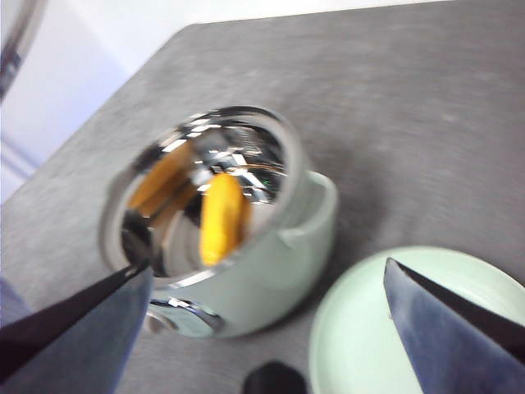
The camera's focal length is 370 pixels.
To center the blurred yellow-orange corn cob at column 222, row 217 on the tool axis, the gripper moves 5.1 centimeters left and 9.8 centimeters down.
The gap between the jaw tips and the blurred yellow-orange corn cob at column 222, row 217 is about 28.2 centimeters.
